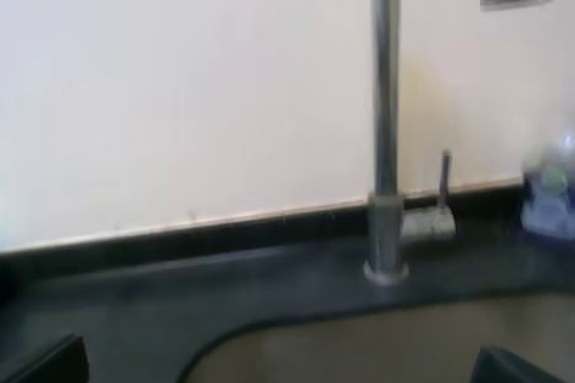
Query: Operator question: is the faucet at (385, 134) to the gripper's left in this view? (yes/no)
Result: no
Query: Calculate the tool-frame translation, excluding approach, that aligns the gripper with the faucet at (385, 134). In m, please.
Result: right 0.092, down 0.033
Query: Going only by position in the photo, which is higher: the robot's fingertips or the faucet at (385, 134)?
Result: the faucet at (385, 134)
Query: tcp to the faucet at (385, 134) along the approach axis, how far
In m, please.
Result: 0.306
